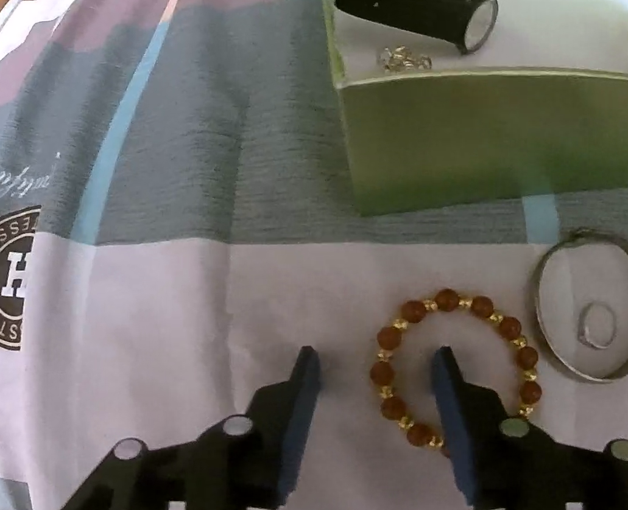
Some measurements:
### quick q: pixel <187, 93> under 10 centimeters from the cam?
no

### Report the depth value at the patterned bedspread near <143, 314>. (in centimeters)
Maybe 14.4 centimeters.

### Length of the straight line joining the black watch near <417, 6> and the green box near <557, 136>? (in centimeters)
Estimated: 8.8 centimeters.

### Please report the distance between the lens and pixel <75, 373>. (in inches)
Somewhere near 5.6 inches.

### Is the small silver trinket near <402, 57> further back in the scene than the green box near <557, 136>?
yes

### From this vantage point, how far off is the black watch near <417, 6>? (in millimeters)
It's roughly 130 millimeters from the lens.

